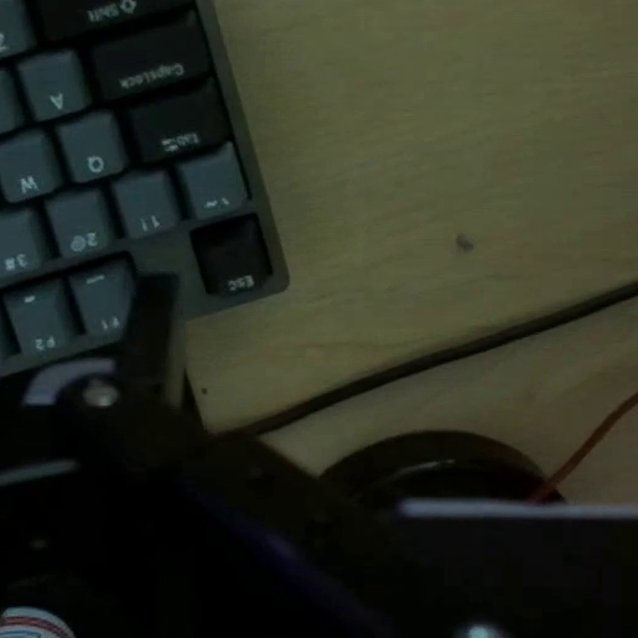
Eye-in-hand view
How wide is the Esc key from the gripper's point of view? 20 millimeters
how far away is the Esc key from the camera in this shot 264 millimeters
